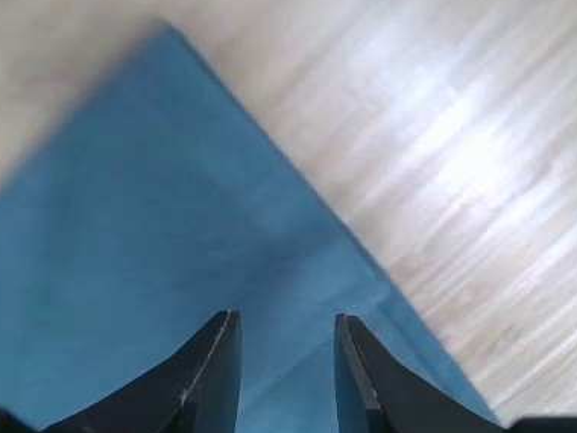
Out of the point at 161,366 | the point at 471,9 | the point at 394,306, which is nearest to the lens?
the point at 161,366

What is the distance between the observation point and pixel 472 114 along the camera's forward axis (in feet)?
0.651

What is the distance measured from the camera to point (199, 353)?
11.0 centimetres

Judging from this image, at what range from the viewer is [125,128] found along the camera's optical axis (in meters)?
0.197

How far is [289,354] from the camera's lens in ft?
0.714

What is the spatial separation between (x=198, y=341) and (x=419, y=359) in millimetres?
124

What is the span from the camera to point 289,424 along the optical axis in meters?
0.225

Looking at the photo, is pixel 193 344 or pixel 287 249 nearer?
pixel 193 344

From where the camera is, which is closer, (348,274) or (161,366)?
(161,366)

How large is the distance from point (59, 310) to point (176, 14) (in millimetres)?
110

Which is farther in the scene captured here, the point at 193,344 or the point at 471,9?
the point at 471,9

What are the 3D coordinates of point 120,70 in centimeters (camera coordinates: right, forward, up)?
(-5.3, 19.3, 4.6)

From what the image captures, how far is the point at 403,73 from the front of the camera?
0.195 metres

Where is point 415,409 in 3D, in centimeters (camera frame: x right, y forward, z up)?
(1.8, 8.4, -2.8)

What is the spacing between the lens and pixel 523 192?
8.07 inches

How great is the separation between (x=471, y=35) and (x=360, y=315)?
0.332 feet

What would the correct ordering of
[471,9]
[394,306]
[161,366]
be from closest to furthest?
[161,366] < [471,9] < [394,306]

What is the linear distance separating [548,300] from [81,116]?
17.6 cm

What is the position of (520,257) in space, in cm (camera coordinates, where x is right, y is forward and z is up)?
(8.3, 21.0, -1.5)

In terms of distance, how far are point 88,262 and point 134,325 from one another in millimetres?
28

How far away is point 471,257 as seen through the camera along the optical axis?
8.27 inches

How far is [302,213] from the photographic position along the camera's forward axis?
8.07 inches

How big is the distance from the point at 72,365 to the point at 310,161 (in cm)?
11.5
